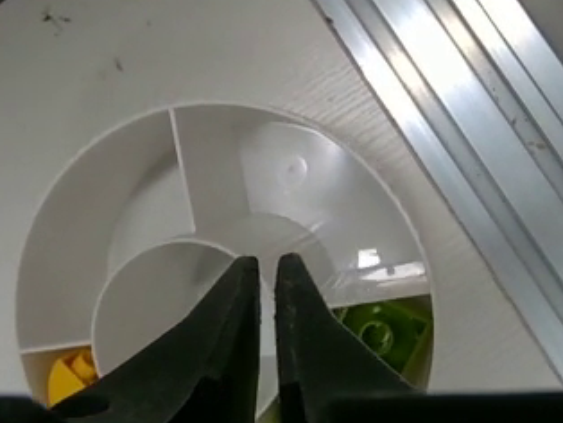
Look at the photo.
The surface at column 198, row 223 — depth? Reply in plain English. Around 9.4 inches.
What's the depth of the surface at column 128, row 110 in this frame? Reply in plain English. Around 13.4 inches.
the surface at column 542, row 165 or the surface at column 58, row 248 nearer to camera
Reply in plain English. The closer one is the surface at column 58, row 248.
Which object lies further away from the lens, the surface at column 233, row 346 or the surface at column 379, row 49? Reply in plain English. My answer is the surface at column 379, row 49.
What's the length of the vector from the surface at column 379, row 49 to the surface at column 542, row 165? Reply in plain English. It's about 3.6 inches.
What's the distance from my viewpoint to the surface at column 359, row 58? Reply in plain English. Somewhere near 12.8 inches.
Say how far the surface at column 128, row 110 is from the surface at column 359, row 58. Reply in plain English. Roughly 4.5 inches in a straight line.
